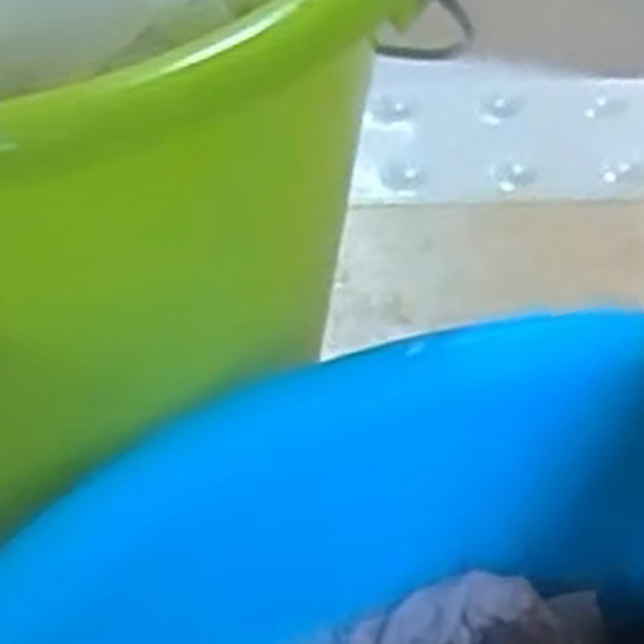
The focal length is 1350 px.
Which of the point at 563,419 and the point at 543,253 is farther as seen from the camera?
the point at 543,253

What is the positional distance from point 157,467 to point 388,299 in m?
0.317

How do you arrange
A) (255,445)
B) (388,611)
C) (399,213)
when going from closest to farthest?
(255,445)
(388,611)
(399,213)

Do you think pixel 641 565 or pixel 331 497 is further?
pixel 641 565

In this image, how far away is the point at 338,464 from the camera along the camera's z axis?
41.7 centimetres

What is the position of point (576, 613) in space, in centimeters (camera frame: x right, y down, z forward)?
(8.8, 10.1, 47.8)

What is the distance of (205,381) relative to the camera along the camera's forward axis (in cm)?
40.4

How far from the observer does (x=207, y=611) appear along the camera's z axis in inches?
16.50

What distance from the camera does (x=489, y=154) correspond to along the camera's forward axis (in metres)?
0.749

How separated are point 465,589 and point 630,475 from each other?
6.6 centimetres

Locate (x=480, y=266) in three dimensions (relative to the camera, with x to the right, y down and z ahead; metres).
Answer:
(0.082, -0.029, 0.709)

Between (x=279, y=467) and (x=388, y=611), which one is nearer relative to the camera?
(x=279, y=467)

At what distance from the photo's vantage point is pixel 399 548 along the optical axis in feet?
1.465

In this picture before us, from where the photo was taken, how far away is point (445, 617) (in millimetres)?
455

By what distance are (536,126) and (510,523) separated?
1.187ft

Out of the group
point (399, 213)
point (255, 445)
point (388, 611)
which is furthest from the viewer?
point (399, 213)

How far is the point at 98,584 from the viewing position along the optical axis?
0.392 meters

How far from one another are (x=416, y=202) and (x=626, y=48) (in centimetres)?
41.9

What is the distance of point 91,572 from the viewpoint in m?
0.389

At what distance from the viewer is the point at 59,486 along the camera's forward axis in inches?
16.43

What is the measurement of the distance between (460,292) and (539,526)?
0.847 feet

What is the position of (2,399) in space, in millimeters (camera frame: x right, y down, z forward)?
(-91, 22, 381)

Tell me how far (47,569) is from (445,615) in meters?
0.143
